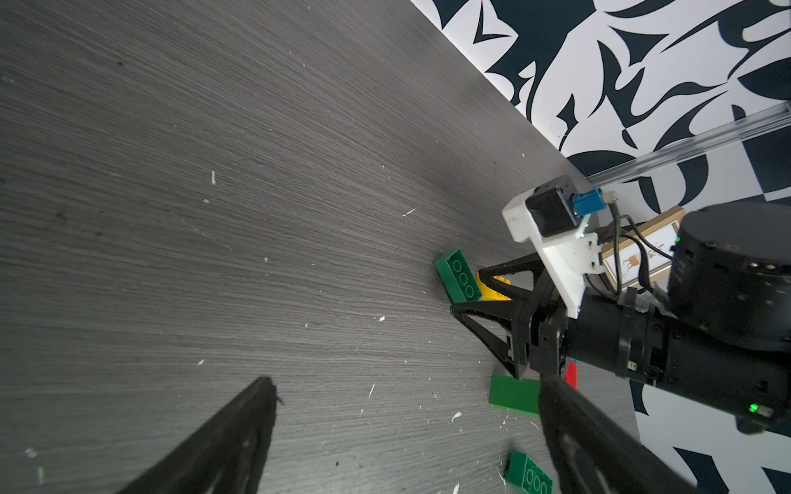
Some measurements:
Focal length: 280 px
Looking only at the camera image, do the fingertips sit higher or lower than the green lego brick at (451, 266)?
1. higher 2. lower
2
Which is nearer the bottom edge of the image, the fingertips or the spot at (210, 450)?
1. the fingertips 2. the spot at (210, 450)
2
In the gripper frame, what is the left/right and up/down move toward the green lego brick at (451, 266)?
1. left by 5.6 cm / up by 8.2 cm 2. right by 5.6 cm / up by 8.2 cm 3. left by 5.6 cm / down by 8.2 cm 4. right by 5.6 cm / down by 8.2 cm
4
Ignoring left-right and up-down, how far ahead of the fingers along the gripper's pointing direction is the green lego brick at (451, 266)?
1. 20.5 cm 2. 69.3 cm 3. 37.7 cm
1
